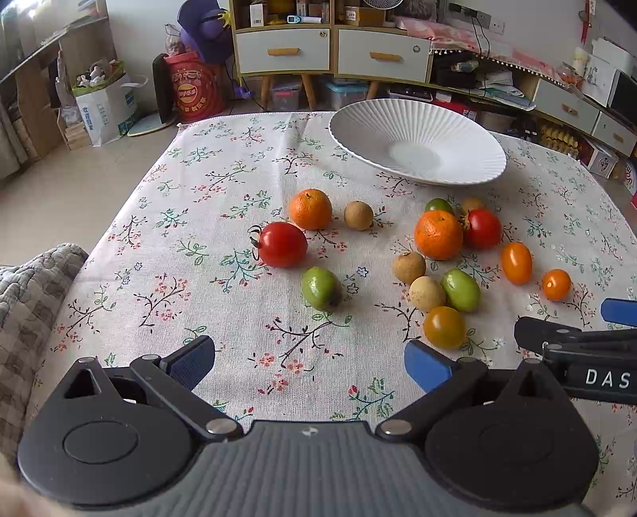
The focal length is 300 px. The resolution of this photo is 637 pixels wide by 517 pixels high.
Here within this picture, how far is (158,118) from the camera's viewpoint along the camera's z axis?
1176mm

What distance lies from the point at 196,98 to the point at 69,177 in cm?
72.4

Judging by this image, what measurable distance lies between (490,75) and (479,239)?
3.977 ft

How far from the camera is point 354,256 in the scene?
0.781ft

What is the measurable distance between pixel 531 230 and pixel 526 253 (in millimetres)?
77

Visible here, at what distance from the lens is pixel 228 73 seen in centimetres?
110.8

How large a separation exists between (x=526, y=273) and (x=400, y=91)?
111.3 cm

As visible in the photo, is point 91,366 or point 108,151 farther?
point 108,151

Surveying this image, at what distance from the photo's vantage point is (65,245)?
242 mm

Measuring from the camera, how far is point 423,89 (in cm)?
98.8

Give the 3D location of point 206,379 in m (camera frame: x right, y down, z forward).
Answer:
(-0.068, 0.071, 0.178)

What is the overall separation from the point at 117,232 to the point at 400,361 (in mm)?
297

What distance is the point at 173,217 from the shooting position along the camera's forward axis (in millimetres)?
277

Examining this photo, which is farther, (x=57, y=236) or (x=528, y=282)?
(x=57, y=236)

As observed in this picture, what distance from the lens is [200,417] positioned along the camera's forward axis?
0.063 meters

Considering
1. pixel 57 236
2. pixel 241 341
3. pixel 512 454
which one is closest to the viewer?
pixel 512 454

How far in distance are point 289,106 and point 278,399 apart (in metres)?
1.238

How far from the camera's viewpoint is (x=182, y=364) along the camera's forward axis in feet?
0.356

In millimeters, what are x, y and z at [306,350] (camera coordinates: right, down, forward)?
(-2, 52, 191)

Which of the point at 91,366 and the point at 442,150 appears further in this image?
the point at 442,150

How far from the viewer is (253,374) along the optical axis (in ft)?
0.595

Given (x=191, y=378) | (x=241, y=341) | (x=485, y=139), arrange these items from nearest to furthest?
(x=191, y=378), (x=241, y=341), (x=485, y=139)

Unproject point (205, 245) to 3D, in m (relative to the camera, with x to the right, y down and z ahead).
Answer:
(-0.093, -0.024, 0.252)
